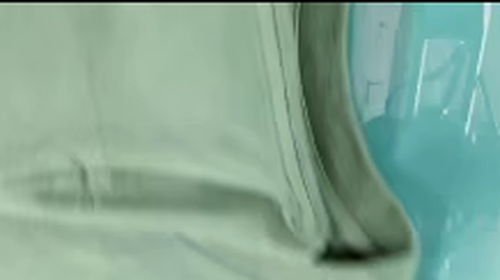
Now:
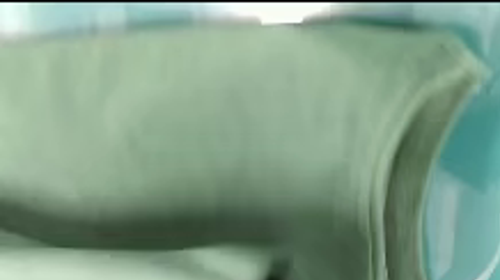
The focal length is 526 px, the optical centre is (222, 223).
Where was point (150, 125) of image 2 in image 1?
out of view
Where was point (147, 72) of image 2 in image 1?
out of view
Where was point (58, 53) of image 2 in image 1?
out of view
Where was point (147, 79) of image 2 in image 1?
out of view
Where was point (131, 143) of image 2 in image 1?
out of view
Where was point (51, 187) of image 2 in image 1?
out of view
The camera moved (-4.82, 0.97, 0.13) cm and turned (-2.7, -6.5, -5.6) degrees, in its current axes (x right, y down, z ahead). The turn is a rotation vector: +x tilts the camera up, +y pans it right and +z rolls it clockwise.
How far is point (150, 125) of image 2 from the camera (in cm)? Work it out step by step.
Match in image 1: out of view, so can't triangulate
Depth by eye: about 24.6 cm
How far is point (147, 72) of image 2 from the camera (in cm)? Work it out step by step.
Match in image 1: out of view, so can't triangulate
Depth by eye: about 24.0 cm
